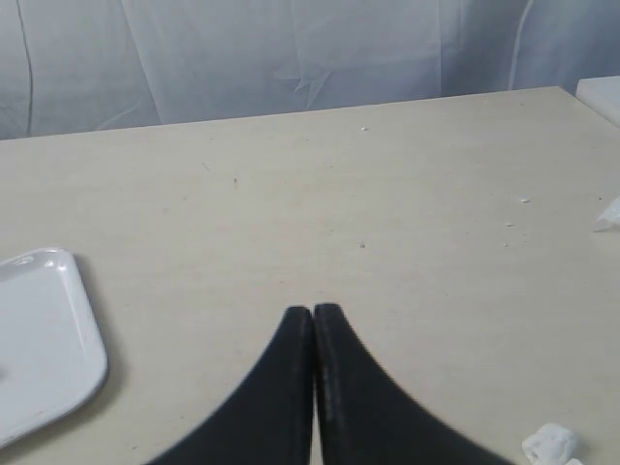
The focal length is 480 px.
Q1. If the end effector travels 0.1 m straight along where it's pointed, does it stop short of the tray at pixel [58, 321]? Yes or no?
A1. yes

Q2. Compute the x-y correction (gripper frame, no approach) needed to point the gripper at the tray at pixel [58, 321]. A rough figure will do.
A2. left: 0.19 m, down: 0.13 m

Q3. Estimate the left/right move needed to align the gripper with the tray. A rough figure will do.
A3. left: 0.19 m

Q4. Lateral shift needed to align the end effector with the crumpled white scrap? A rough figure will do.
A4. right: 0.13 m

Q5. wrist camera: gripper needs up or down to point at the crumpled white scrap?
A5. down

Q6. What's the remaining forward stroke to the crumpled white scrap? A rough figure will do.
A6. 0.09 m

